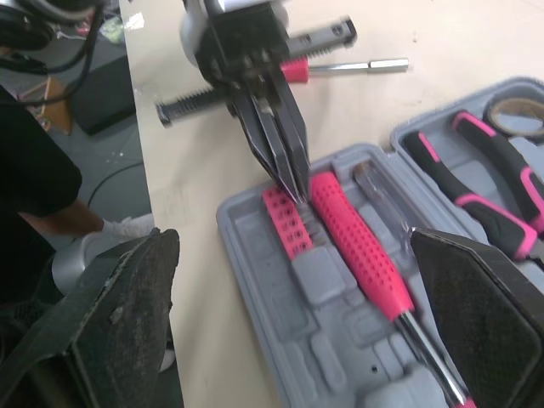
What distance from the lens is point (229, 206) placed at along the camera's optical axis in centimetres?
23.0

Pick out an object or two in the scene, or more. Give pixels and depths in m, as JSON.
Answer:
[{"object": "pink bit holder", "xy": [288, 223], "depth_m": 0.212}]

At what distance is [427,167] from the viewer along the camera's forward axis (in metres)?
0.221

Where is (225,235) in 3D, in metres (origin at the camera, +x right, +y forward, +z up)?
(-0.030, 0.221, -0.020)

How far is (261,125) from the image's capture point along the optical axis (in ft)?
0.586

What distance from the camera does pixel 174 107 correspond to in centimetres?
19.8

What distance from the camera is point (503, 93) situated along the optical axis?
25.0cm

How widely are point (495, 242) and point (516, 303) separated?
0.513 feet

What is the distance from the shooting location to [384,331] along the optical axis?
17.7cm

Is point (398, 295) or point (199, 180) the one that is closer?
point (398, 295)

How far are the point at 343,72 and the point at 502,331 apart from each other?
11.43 inches

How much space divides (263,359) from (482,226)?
14.9 cm

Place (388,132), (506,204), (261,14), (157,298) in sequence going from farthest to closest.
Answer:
(388,132) > (506,204) > (261,14) > (157,298)

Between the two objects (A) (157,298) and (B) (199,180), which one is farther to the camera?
(B) (199,180)

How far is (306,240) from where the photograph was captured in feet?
0.676

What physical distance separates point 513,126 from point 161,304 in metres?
0.270

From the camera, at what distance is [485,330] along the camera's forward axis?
0.217ft

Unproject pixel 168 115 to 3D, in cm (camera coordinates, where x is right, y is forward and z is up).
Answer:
(-6.1, 19.7, 5.3)
